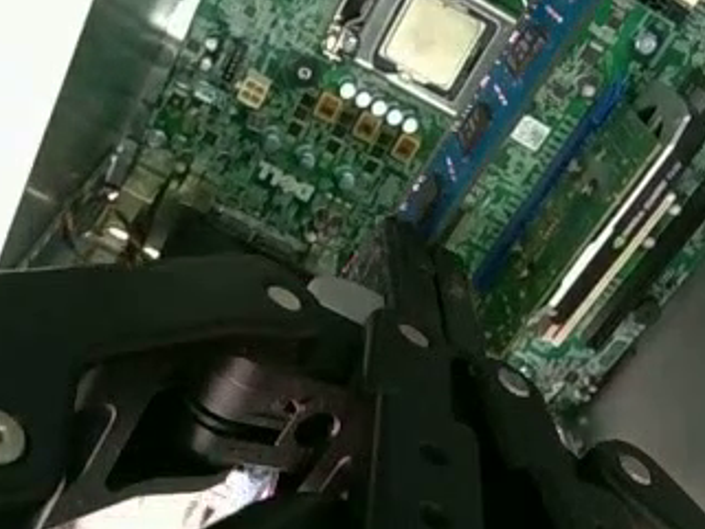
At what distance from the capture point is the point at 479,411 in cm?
11.8

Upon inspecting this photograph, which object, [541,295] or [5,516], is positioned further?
[541,295]

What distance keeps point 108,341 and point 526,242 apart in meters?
0.290

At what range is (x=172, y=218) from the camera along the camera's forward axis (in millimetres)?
352

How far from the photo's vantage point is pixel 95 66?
26.1cm

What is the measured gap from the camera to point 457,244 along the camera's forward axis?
15.66 inches

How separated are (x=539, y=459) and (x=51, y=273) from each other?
0.064 metres

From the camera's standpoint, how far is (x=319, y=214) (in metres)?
0.392

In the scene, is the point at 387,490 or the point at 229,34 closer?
the point at 387,490

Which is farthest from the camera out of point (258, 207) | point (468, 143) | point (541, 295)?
point (258, 207)

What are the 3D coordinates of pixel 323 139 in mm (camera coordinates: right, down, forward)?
(-12, -53, 379)

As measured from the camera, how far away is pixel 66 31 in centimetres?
22.0

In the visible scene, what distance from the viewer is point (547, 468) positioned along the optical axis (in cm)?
10.3

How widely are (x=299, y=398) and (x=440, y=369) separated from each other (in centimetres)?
1.9

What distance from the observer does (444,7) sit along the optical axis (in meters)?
0.347

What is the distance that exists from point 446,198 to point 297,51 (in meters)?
0.214

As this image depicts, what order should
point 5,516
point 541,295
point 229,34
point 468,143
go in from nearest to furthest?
point 5,516, point 468,143, point 541,295, point 229,34

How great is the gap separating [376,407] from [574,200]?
25.8 cm

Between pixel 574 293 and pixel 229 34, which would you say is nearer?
pixel 574 293

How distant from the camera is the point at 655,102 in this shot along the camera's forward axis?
0.326 metres

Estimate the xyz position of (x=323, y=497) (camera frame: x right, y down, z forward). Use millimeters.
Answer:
(-3, 25, 91)

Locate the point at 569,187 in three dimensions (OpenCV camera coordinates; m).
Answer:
(0.086, -0.030, 0.350)

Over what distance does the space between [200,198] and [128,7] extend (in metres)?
0.134
